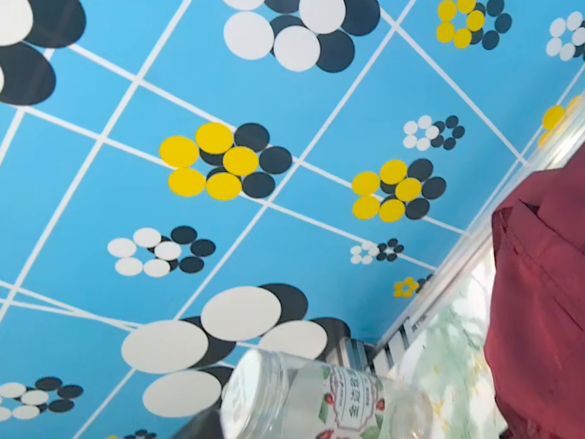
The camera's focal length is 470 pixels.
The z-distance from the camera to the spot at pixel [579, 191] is 258 millimetres.
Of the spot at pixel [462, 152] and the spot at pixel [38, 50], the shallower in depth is the spot at pixel [38, 50].
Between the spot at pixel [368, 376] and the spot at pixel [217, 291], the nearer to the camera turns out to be the spot at pixel [368, 376].
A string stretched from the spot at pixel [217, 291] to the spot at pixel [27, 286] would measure 150 millimetres.
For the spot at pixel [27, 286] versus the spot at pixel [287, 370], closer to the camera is the spot at pixel [287, 370].
